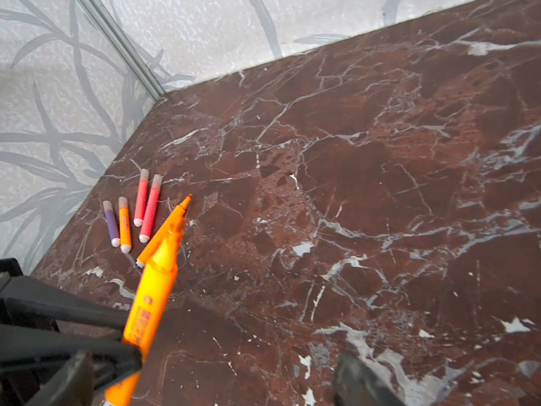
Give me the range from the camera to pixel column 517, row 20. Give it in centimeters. approx. 39.1 centimeters
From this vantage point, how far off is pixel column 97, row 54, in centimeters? approx. 68.0 centimeters
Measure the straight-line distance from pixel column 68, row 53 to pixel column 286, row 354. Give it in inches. approx. 29.6 inches
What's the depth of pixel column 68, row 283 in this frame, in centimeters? approx. 46.4 centimeters
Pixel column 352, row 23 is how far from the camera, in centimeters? approx. 54.5 centimeters
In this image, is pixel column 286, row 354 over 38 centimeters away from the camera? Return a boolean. false
